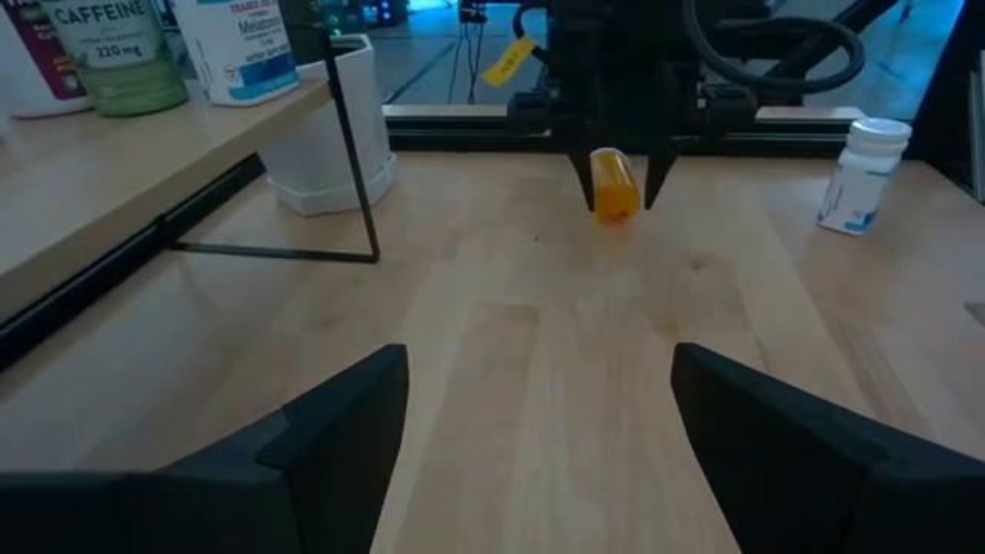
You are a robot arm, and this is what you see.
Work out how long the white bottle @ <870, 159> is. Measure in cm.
8.9
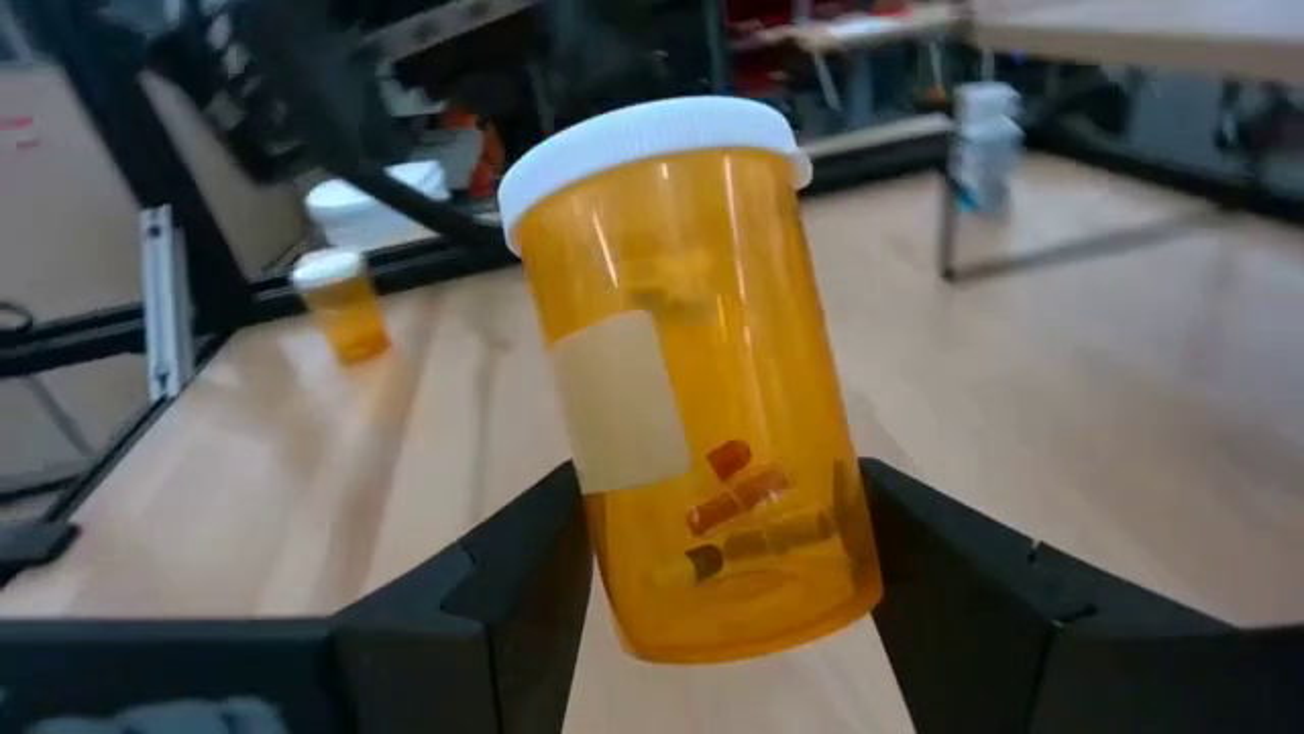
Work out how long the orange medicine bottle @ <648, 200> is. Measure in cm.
7.0
